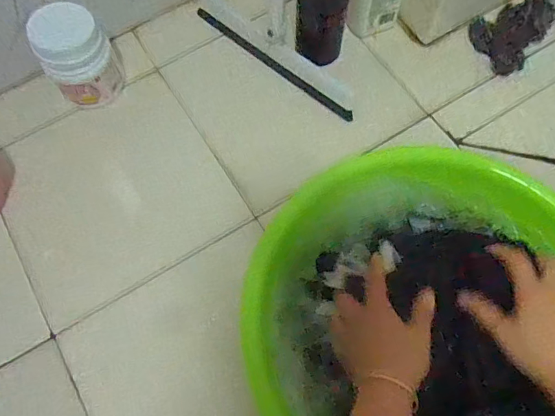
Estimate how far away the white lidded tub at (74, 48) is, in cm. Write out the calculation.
Edges: (47, 4), (107, 103)
Physical size ≈ 16.0 cm
Size in pixels = √((107 − 47)² + (103 − 4)²) = 116 px
Focal length ≈ 440 px
Distance from the camera = focal length × physical size ÷ size in pixels = 440 × 16.0 ÷ 116 = 60.7 cm
